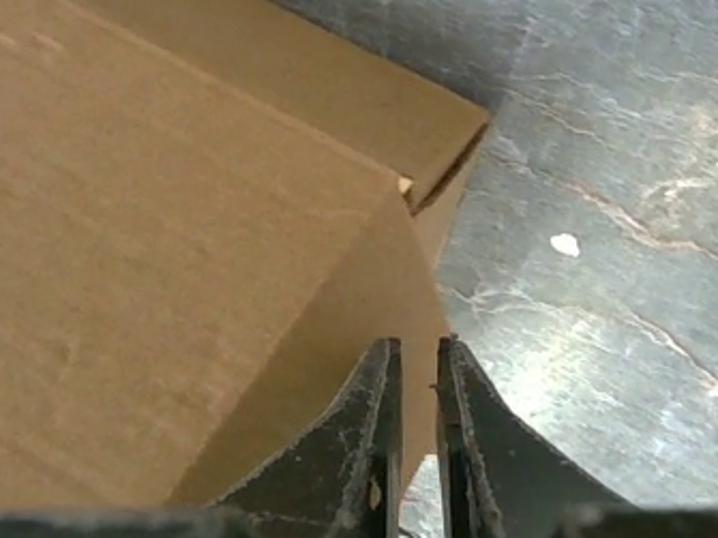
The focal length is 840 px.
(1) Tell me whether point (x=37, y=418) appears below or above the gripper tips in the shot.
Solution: below
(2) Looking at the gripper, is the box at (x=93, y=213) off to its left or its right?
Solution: left
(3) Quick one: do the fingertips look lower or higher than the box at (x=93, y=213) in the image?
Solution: lower
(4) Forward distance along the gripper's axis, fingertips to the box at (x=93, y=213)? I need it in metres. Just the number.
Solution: 0.019
